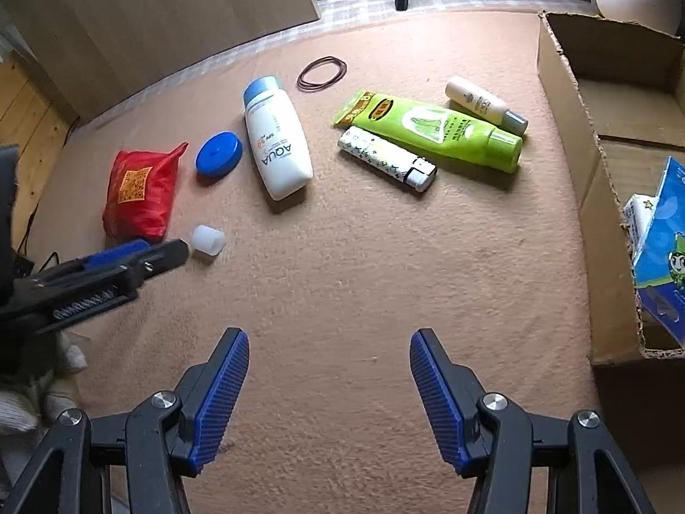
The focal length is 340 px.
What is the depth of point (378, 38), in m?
0.321
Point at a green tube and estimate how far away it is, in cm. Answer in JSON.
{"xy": [421, 126], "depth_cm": 23.8}
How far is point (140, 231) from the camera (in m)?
0.288
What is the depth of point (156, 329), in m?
0.266
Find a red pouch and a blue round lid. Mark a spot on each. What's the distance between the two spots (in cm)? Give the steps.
Red pouch: at (142, 178), depth ≈ 28.5 cm
Blue round lid: at (218, 156), depth ≈ 30.4 cm
Gap in the image plane ≈ 7.6 cm
Depth gap = 30.4 − 28.5 = 1.9 cm
Straight-line distance = √(gap in the image plane² + depth gap²) = √(7.6² + 1.9²) = 7.8 cm
